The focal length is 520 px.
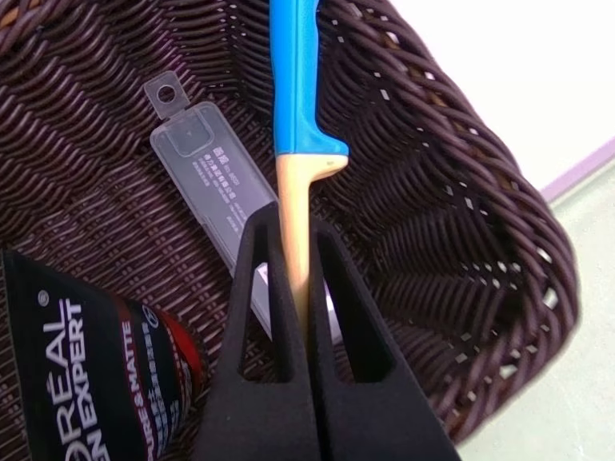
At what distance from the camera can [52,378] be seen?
11.7cm

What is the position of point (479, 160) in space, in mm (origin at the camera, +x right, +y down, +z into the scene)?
(52, -21, 164)

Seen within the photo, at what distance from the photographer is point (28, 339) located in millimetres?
113

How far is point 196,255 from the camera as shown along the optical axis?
248 mm

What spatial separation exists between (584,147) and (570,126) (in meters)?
0.013

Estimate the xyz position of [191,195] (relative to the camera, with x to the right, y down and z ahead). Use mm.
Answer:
(-54, -16, 234)

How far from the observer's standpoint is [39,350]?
4.53 inches

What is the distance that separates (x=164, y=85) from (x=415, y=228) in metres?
0.129

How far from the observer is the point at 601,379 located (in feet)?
0.825

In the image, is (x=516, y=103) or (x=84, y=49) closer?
(x=84, y=49)

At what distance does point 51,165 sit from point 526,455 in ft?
0.837

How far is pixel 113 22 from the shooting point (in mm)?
190

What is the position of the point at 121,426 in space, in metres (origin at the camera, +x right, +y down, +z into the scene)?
(-0.052, 0.055, 0.137)

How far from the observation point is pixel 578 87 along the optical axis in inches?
11.12

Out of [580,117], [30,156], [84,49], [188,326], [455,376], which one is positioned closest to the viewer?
[455,376]

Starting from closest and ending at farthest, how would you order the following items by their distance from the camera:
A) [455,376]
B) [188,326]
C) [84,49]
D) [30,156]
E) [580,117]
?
[455,376] < [84,49] < [30,156] < [188,326] < [580,117]

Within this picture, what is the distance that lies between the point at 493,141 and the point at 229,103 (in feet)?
0.450

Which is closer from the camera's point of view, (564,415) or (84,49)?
(84,49)

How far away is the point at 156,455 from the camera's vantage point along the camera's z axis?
0.513 ft

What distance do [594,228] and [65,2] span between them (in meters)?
0.252

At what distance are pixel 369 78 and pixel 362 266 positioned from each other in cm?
10.0

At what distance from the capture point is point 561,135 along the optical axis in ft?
0.908

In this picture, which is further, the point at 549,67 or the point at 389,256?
the point at 549,67
